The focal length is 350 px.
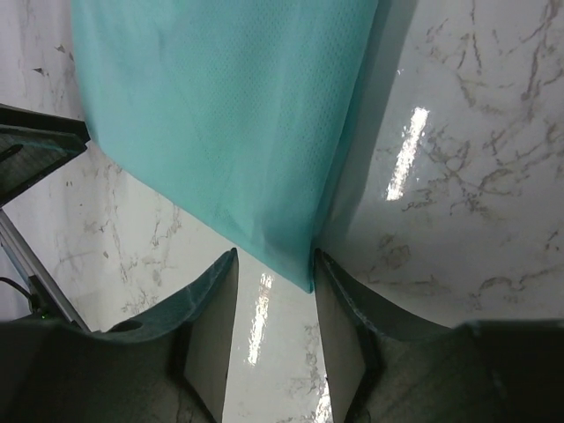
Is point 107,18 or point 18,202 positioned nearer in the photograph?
point 107,18

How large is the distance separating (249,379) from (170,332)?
165 millimetres

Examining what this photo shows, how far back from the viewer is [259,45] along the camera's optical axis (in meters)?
0.13

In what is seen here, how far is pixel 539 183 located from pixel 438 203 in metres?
0.03

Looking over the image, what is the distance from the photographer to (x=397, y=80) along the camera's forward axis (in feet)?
0.38

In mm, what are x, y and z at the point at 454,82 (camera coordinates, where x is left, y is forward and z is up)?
(-53, 104, 40)

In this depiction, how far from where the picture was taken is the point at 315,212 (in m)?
0.14

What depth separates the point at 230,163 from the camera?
157 mm

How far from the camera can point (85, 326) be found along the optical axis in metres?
0.42

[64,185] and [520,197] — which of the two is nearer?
[520,197]

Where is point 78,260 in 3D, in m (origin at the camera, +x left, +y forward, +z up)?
(0.225, 0.381, -0.054)

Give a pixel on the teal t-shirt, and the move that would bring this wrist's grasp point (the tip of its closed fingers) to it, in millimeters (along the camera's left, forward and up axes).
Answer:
(220, 115), offset (24, 1, 63)

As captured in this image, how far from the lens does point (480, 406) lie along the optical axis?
0.109 feet

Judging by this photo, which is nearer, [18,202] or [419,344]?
[419,344]

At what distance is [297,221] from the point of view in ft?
0.46

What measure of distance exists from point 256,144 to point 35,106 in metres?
0.35

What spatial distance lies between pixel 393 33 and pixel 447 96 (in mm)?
28

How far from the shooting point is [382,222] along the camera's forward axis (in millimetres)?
130
